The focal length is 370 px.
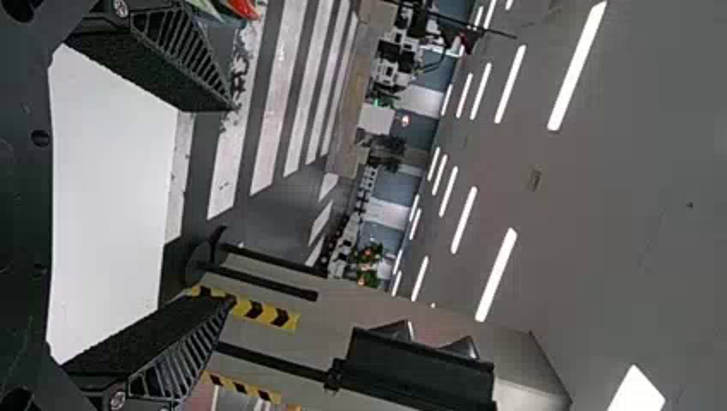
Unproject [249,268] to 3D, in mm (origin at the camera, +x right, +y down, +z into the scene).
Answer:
(-986, 556, 3210)

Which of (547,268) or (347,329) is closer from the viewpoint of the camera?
(347,329)

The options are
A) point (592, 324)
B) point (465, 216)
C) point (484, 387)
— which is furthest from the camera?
point (465, 216)

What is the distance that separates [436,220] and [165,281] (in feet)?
25.416

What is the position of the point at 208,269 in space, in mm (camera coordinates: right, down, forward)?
(-1057, 450, 2524)

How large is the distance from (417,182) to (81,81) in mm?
15296

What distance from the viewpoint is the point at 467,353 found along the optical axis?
1.903m

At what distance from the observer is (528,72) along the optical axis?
207.97 inches

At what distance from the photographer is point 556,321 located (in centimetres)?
287.6

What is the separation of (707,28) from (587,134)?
43.41 inches

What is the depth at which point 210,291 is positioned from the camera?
8.544ft

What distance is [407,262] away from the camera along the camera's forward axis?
12.046 m

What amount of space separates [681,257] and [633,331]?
49.3 centimetres

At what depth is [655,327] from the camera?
6.362ft

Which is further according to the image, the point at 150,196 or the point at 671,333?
the point at 671,333

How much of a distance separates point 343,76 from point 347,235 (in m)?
6.351

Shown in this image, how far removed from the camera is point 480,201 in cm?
593.5

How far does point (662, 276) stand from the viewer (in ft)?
6.501

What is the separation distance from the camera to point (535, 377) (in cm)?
259.0

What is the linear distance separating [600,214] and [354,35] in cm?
468.3

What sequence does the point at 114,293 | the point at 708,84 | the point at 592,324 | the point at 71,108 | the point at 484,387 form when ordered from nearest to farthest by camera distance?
the point at 71,108 → the point at 114,293 → the point at 484,387 → the point at 708,84 → the point at 592,324

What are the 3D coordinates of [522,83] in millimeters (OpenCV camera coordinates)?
(2357, -1803, 5511)
